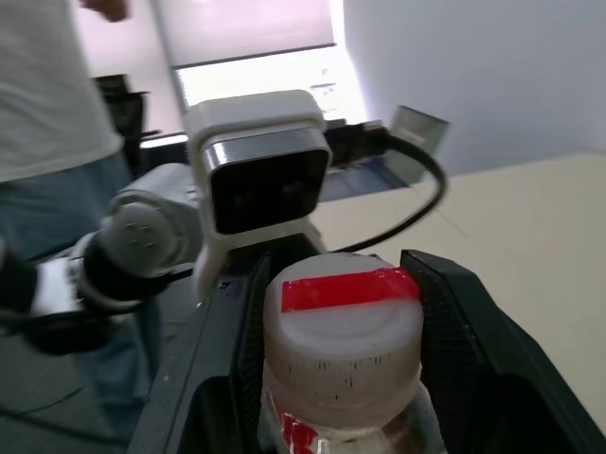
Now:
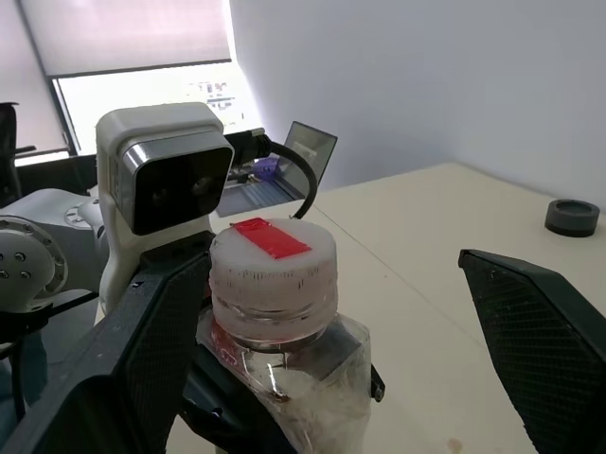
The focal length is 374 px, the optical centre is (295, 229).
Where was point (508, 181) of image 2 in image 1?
out of view
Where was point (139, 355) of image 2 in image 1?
on the gripper
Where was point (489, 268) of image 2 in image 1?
on the gripper
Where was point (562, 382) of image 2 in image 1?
on the gripper
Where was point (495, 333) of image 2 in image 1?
on the gripper
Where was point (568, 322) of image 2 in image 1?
on the gripper
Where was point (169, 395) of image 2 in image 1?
on the gripper
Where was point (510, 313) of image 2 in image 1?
on the gripper
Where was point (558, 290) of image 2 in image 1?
on the gripper
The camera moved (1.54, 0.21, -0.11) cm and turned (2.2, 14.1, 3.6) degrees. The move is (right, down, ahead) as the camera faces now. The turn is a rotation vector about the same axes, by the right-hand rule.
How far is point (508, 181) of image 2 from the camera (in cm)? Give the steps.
Match in image 1: out of view, so can't triangulate
Depth by eye: about 69.6 cm
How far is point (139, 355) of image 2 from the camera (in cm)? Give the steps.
Match in image 1: it moves with the camera, so can't triangulate
Depth by eye: about 6.0 cm
